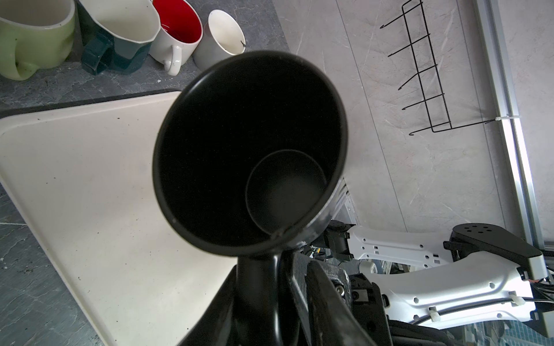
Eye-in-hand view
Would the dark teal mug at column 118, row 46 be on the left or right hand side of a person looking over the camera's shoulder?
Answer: Left.
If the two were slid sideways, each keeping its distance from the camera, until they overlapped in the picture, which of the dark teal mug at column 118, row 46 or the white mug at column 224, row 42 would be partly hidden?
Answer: The white mug.
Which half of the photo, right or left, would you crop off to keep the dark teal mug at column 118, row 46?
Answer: Right.
